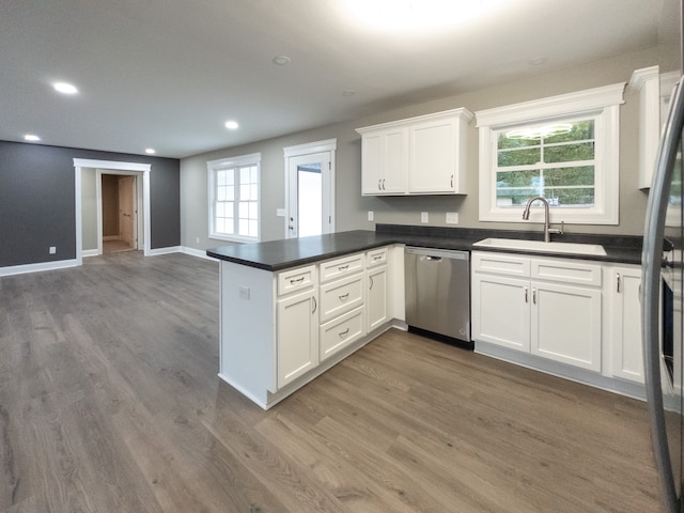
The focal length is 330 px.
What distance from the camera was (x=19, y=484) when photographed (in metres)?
1.43

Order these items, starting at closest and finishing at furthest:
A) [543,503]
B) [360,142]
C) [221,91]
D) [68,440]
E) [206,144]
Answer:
1. [543,503]
2. [68,440]
3. [221,91]
4. [360,142]
5. [206,144]

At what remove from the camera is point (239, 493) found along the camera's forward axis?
140 cm

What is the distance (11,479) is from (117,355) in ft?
4.23

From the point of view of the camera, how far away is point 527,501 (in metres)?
1.37

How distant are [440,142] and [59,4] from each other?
291cm

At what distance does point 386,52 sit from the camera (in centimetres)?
253

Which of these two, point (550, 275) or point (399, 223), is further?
point (399, 223)

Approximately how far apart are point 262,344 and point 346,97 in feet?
8.95

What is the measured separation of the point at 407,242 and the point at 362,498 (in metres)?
2.12

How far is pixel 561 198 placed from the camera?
2.89 m

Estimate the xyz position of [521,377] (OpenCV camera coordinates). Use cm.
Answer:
(130, 88, 238)

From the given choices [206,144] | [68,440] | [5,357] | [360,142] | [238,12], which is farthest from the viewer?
[206,144]

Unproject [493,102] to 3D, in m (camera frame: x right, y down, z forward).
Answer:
(1.45, -1.48, 3.15)

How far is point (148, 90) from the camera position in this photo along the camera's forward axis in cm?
328

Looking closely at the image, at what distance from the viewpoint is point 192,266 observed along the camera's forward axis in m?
6.34

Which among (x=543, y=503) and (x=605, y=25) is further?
(x=605, y=25)

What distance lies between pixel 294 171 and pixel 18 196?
5.01 m

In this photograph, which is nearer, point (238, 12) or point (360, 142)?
point (238, 12)

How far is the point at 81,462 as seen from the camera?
5.10 ft

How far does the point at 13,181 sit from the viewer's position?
5723 millimetres

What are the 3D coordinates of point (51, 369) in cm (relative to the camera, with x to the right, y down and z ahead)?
(-215, 84, 244)

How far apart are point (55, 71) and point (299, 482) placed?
3688mm
